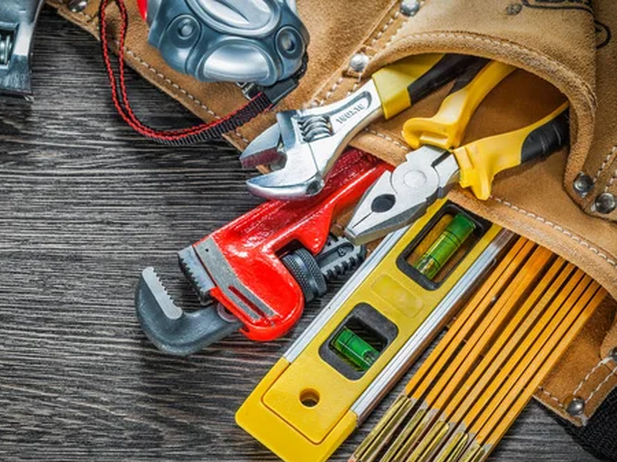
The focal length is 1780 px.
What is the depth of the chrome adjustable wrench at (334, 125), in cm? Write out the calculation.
Edges: (249, 188), (474, 58)
Real size across the line of sight ≈ 11.2 cm
Apparent size = sqrt((474 - 249)^2 + (188 - 58)^2) = 260 px
Depth = focal length * real size / apparent size = 1780 * 11.2 / 260 = 76.7 cm
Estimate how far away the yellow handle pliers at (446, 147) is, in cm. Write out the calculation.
Edges: (355, 244), (564, 102)
Real size across the line of sight ≈ 10.5 cm
Apparent size = sqrt((564 - 355)^2 + (244 - 102)^2) = 253 px
Depth = focal length * real size / apparent size = 1780 * 10.5 / 253 = 73.9 cm
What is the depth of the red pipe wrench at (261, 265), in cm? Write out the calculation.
Edges: (137, 315), (388, 168)
Real size across the line of sight ≈ 12.6 cm
Apparent size = sqrt((388 - 137)^2 + (315 - 168)^2) = 291 px
Depth = focal length * real size / apparent size = 1780 * 12.6 / 291 = 77.1 cm
